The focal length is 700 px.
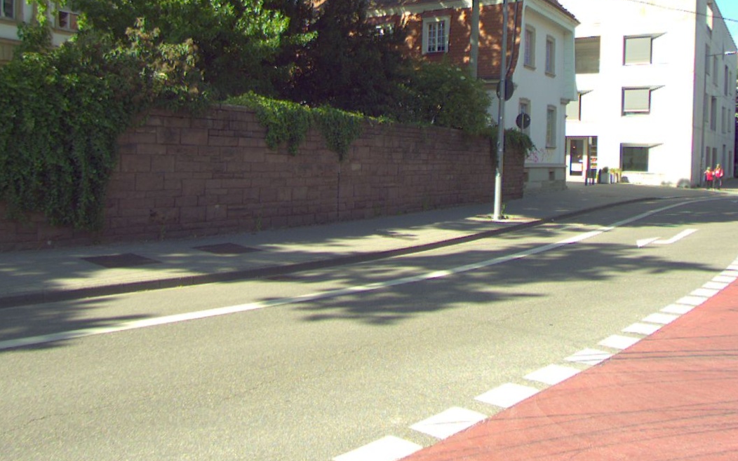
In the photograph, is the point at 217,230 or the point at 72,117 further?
the point at 217,230

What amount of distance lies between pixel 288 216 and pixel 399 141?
16.4ft

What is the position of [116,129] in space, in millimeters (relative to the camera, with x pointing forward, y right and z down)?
(10672, -4026, -1525)

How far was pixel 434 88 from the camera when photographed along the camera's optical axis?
71.3 feet

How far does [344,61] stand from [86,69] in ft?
28.6

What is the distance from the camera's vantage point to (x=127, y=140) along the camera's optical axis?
11164mm

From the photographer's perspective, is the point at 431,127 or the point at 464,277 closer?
the point at 464,277

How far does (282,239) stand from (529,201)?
13.8 meters

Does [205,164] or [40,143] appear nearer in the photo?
[40,143]

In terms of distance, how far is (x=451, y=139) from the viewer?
834 inches

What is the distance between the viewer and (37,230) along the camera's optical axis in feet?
33.5

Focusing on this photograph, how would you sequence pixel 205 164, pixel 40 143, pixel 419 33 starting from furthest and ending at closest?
1. pixel 419 33
2. pixel 205 164
3. pixel 40 143

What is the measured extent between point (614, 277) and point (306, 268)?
437 centimetres

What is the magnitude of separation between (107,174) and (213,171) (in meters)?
2.44

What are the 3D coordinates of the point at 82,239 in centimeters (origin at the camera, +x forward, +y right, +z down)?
(1076, -457, 15)

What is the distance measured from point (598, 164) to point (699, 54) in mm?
9295

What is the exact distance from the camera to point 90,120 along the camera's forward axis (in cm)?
1023

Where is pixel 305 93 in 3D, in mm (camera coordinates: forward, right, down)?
(19270, -1786, -3696)

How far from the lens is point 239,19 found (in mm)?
16099

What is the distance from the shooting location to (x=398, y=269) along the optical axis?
10616 millimetres

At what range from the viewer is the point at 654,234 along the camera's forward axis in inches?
632

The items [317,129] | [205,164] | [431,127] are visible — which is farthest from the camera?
[431,127]

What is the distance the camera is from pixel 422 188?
19.8m
